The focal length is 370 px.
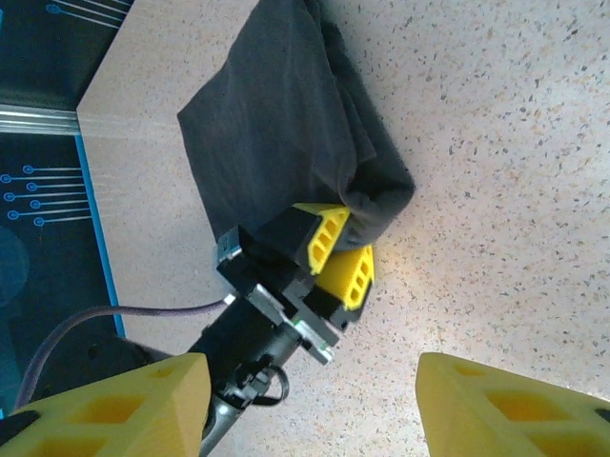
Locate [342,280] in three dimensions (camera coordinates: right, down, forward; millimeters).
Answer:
(26, 35, 273)

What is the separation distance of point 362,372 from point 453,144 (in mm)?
205

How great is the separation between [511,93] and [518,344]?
156mm

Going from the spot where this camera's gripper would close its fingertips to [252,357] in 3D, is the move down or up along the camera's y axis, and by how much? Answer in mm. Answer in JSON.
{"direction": "down", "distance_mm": 44}

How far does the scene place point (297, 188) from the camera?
317 mm

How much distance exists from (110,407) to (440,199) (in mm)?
238

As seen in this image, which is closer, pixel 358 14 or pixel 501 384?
pixel 501 384

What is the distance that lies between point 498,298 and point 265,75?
0.26 metres

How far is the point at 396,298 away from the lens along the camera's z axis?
0.967 ft

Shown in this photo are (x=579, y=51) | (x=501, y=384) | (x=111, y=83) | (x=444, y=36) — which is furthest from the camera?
(x=111, y=83)

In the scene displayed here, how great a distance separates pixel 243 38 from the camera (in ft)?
1.11

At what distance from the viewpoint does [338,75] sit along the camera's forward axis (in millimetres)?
286

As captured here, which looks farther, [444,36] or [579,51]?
[444,36]

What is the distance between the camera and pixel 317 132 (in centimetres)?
28.4

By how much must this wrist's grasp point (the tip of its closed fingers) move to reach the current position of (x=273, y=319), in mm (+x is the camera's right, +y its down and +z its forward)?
(-22, 19, 138)

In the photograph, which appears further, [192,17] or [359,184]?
[192,17]

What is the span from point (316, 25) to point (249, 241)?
0.18 m

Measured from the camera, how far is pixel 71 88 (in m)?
0.71

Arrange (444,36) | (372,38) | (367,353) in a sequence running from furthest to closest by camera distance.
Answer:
(367,353)
(372,38)
(444,36)

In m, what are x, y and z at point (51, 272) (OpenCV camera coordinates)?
(-0.513, 0.082, 0.745)

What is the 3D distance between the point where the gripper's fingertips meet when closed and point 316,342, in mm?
162

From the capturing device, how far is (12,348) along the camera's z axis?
0.68 metres

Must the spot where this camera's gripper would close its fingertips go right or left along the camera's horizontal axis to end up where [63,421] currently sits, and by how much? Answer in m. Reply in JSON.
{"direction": "left", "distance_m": 0.041}

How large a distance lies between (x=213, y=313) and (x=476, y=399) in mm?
458

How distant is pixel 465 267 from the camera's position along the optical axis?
0.25 metres

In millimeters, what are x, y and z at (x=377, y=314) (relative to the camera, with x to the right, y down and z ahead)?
(59, 68, 309)

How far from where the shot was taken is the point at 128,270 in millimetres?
683
